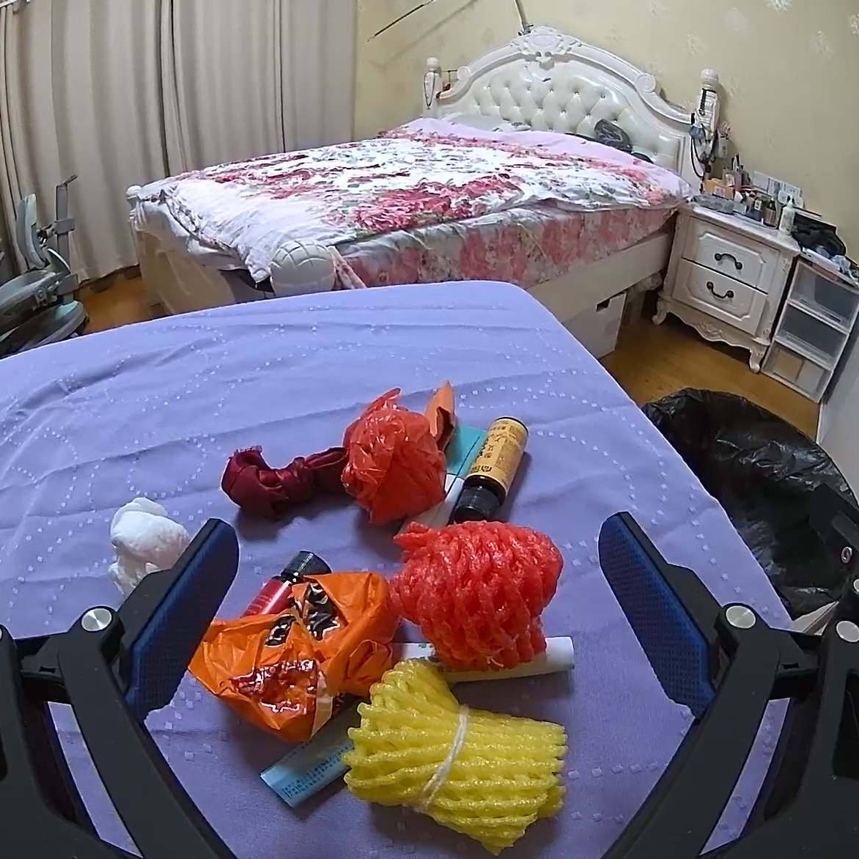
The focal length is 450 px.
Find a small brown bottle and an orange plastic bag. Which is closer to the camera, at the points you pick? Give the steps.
Small brown bottle: pixel (494, 467), depth ~ 22.4 cm
Orange plastic bag: pixel (396, 467), depth ~ 19.9 cm
Comparison: 19.9 < 22.4
Answer: orange plastic bag
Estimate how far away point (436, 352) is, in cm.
35.3
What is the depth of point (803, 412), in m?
1.256
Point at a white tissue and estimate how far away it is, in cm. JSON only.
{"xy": [148, 542], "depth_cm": 17.0}
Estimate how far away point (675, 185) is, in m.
1.340
